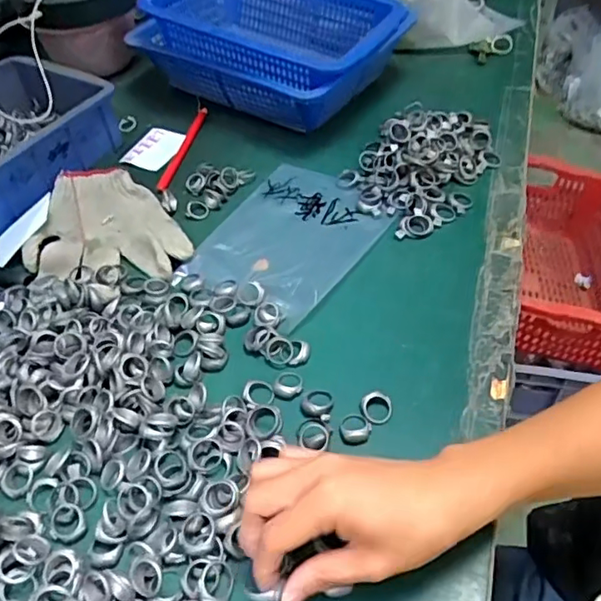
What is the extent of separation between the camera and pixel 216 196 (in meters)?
0.590

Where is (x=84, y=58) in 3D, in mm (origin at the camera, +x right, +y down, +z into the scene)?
(-292, -327, 777)

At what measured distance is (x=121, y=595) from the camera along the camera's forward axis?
1.080ft

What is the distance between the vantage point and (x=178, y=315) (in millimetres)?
488

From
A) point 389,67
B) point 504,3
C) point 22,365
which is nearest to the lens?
point 22,365

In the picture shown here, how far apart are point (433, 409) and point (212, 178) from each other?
35.0 centimetres

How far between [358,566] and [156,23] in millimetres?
624

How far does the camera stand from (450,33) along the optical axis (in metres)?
0.779

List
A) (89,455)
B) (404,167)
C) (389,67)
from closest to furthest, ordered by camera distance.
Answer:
(89,455) → (404,167) → (389,67)

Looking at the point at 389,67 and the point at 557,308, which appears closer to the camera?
the point at 389,67

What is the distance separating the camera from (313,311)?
470mm

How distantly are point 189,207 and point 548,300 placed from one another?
2.717 feet

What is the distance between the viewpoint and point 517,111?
26.45 inches

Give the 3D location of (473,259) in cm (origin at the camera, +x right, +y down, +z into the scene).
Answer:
(15.4, -3.7, 51.1)

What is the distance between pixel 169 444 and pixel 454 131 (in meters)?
0.441

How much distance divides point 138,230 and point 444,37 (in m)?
0.506

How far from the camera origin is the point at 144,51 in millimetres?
720

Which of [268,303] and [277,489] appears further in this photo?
[268,303]

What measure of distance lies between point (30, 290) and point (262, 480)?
1.019ft

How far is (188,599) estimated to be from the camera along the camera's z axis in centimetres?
33.5

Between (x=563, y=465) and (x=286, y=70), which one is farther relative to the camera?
(x=286, y=70)

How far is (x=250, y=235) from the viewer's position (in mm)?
551

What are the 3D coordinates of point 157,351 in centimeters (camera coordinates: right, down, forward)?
(-11.4, 4.1, 45.9)
